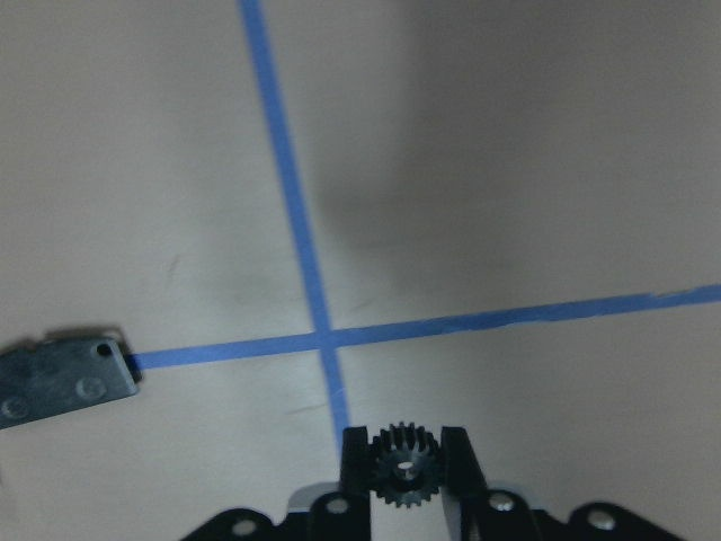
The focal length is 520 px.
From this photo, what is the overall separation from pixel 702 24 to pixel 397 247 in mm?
177

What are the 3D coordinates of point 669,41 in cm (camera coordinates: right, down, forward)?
(14.4, -10.9, 24.5)

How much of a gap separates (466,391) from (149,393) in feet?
0.583

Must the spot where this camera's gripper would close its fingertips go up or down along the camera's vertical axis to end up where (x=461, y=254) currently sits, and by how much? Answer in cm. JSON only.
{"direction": "up", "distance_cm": 6.7}

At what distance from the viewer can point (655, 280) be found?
0.278 m

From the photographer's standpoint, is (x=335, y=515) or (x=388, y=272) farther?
(x=388, y=272)

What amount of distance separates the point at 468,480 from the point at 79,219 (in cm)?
23.1

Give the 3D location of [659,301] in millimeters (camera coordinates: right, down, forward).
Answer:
(160, 16, 281)

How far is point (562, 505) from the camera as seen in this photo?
318 millimetres

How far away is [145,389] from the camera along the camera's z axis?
0.953 ft

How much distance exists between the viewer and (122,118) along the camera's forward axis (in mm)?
250

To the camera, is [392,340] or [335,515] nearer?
[335,515]

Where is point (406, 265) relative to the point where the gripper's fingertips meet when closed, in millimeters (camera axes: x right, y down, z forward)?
(10, -61, 113)

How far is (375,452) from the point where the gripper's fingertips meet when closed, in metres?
0.020

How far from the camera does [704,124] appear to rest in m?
0.256

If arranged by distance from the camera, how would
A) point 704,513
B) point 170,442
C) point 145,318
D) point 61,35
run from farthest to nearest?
1. point 704,513
2. point 170,442
3. point 145,318
4. point 61,35

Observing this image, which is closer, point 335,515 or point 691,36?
point 335,515

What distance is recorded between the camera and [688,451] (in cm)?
30.9

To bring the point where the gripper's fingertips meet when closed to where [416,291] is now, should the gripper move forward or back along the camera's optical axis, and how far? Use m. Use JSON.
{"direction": "forward", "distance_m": 0.117}

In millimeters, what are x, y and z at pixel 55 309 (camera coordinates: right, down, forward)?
(-163, 20, 277)

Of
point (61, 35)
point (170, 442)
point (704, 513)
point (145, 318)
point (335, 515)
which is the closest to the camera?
point (335, 515)

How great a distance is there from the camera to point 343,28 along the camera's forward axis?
24.1 cm

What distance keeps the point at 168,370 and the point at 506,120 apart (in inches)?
8.69

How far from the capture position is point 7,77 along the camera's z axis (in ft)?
0.801

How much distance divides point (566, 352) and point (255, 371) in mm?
172

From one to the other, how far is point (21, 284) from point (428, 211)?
8.47 inches

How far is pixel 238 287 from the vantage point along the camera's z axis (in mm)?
275
